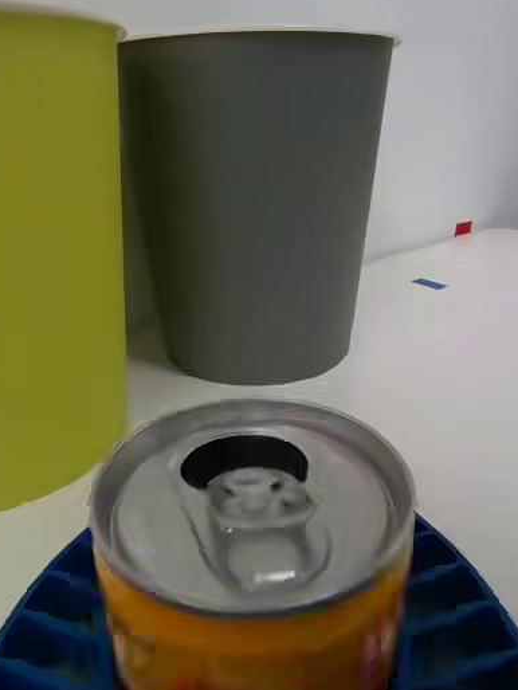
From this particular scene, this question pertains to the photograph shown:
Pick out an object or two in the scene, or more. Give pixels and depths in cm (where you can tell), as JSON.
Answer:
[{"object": "gray bin", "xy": [265, 202], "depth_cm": 32.6}, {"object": "can", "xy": [256, 576]}, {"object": "light green bin", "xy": [22, 255], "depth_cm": 23.1}]

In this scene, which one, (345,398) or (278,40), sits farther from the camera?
(345,398)

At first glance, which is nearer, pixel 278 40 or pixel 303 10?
pixel 278 40

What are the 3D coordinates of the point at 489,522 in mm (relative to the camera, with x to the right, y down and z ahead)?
(113, 87, 258)

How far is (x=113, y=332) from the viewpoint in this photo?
30.3cm

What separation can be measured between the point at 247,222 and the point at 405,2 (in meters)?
0.423

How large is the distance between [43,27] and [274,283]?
0.652ft

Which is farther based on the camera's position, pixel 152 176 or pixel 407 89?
pixel 407 89

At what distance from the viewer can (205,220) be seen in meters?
0.336

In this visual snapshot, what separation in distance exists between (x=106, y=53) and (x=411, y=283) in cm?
43.7

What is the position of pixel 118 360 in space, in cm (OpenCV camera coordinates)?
(-8.4, 0.9, 31.5)

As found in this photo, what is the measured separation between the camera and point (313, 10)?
506mm

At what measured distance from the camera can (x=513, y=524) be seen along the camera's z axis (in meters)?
0.257

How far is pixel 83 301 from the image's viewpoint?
0.881 feet

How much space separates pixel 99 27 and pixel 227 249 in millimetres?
147

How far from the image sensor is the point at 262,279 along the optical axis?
1.158ft

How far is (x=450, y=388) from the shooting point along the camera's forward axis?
0.380 metres

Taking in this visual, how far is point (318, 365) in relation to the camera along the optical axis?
401 mm
